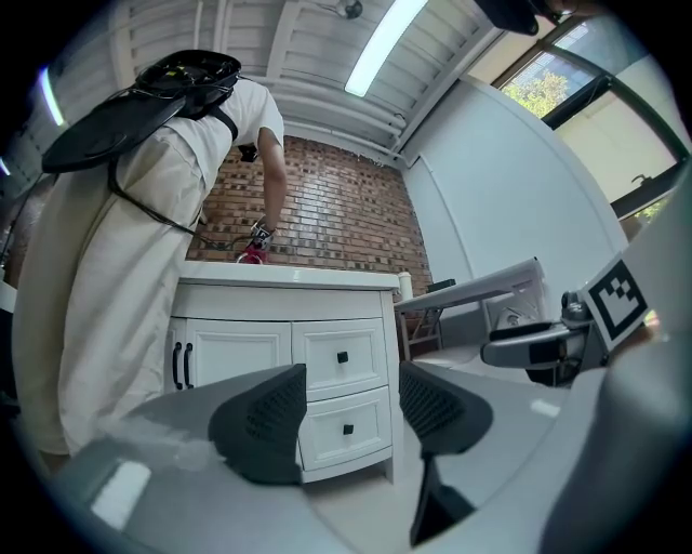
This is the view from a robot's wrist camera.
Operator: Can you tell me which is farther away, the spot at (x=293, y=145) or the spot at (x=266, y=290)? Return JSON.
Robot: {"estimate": "spot at (x=293, y=145)"}
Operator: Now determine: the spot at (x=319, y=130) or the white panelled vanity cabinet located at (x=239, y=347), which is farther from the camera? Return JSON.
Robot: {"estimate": "spot at (x=319, y=130)"}
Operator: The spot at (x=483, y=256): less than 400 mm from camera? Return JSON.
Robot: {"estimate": false}
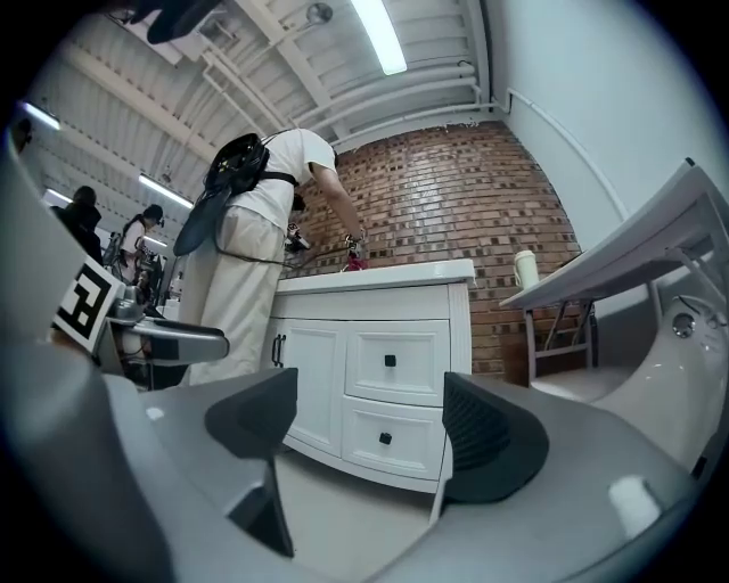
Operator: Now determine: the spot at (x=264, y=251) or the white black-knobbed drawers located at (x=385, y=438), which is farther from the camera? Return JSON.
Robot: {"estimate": "spot at (x=264, y=251)"}
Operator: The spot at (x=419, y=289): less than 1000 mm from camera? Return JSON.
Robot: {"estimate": true}
